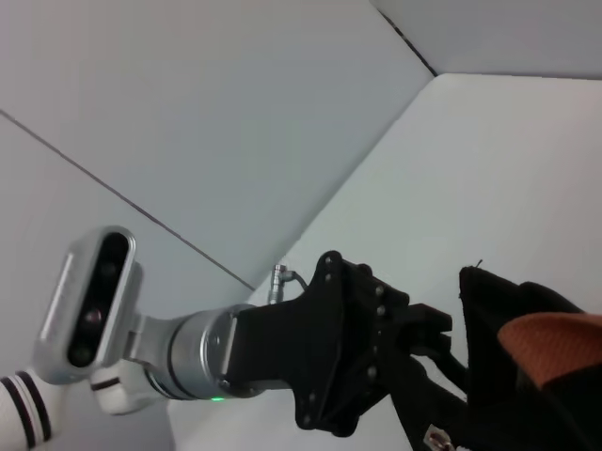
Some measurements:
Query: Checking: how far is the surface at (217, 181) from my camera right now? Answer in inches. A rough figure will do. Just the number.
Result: 30
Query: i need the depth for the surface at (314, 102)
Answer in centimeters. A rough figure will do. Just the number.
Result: 78
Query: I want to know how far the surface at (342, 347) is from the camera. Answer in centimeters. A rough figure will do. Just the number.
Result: 27
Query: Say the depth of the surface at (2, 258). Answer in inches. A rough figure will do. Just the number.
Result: 27
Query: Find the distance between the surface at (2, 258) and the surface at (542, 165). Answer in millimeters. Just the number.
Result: 620
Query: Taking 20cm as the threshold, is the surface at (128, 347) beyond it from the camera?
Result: yes
